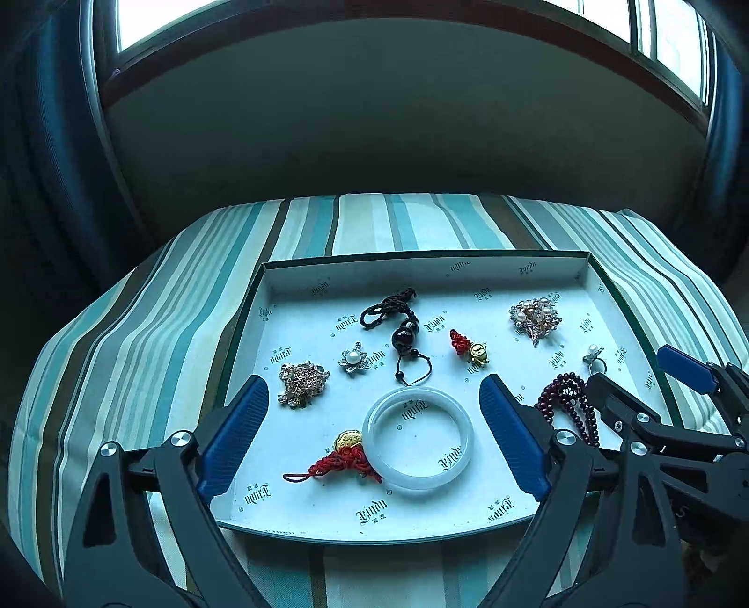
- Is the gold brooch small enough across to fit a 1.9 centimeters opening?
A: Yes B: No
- B
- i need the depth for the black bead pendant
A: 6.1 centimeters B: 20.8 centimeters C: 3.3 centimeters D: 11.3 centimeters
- B
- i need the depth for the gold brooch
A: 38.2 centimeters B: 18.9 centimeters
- B
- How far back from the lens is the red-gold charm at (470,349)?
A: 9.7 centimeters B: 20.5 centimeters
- B
